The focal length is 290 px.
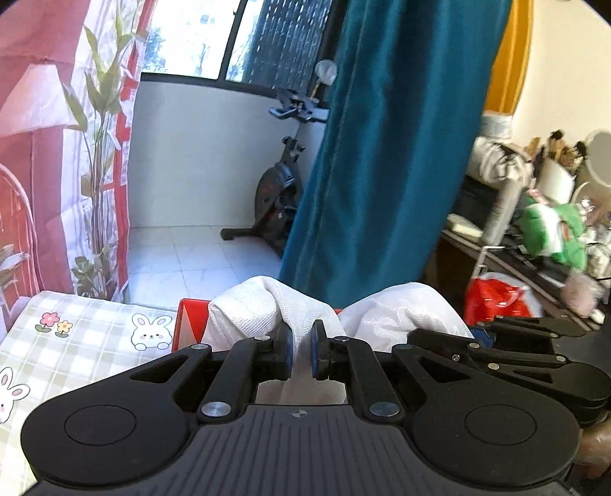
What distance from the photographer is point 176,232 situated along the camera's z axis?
73.47 inches

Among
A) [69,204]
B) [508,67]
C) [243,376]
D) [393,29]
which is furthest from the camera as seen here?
[508,67]

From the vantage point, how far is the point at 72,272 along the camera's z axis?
1.788ft

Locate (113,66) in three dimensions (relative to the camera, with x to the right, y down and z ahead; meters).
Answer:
(-0.479, -0.490, 0.486)

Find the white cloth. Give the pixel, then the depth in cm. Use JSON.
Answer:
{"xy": [386, 309], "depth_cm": 16.6}

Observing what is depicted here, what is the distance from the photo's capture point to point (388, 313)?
165mm

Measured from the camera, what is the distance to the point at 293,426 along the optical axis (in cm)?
5.4

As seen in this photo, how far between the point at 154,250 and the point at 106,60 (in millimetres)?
1311

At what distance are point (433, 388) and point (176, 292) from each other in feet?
4.684

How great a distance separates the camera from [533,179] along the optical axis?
628mm

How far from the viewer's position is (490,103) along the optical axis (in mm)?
659

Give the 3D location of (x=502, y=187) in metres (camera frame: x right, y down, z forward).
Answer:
(0.431, -0.149, 0.483)

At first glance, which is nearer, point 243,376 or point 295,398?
point 243,376

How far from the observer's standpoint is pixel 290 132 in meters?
1.916

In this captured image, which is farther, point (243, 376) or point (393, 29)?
point (393, 29)

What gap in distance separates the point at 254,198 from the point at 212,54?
3.744 ft

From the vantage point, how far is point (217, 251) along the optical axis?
1775 millimetres

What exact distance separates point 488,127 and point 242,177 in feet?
5.517
